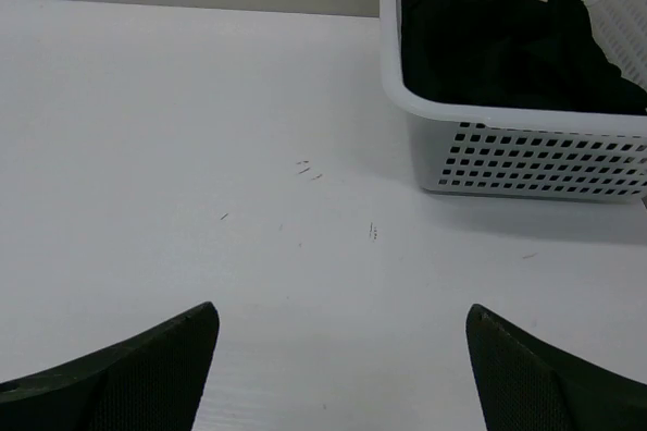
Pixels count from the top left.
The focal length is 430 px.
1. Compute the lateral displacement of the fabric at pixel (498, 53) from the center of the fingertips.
5 in to the right, approximately.
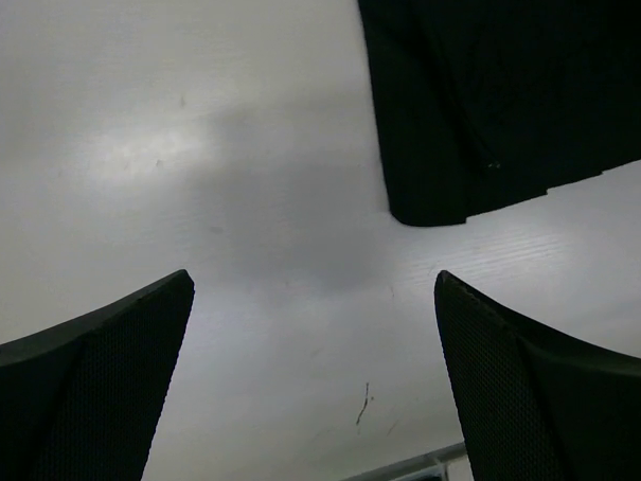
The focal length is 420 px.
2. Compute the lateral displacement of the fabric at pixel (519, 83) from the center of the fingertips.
6 in to the right, approximately.
